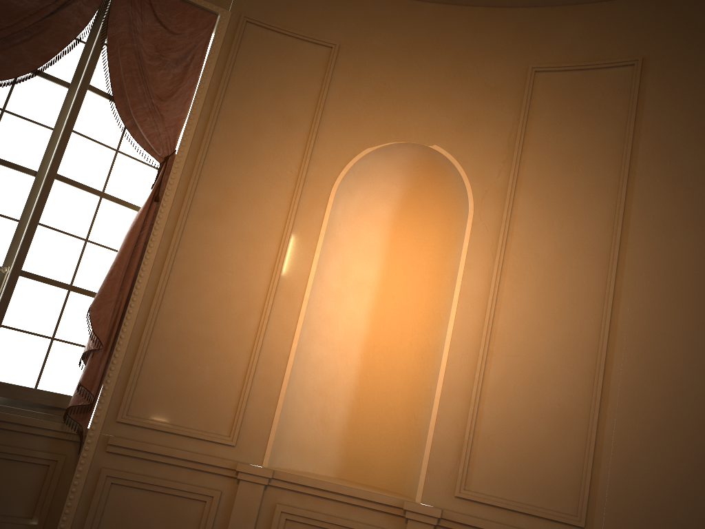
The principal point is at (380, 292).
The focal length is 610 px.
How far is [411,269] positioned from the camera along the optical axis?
4.36m

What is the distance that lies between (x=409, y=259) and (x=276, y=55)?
1688 millimetres

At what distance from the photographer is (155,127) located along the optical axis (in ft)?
12.8

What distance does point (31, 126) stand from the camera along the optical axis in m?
3.76

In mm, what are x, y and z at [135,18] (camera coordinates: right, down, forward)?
(-1591, -1774, 3959)

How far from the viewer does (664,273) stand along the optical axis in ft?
10.9

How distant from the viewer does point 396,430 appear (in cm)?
403

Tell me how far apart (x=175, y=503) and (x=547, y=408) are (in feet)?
7.25

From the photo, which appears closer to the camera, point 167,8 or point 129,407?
point 129,407

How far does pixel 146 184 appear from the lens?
13.3 ft

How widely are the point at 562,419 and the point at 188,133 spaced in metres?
2.90

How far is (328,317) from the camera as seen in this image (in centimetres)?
415

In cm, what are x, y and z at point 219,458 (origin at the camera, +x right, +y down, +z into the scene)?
(-95, 98, 361)

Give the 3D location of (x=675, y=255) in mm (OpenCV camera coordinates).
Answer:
(1611, -201, 3333)

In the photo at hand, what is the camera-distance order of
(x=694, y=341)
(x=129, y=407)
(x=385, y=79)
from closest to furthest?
(x=694, y=341), (x=129, y=407), (x=385, y=79)

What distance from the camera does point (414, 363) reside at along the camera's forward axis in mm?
4114

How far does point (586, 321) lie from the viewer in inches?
137

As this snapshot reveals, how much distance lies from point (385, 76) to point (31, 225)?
2.47 m

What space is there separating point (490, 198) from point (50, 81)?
9.43 feet

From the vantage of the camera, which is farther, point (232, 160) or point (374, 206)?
point (374, 206)

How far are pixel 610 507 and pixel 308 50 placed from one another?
3456 mm

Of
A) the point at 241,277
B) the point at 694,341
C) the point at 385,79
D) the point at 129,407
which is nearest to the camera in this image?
the point at 694,341

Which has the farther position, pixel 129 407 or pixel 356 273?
pixel 356 273
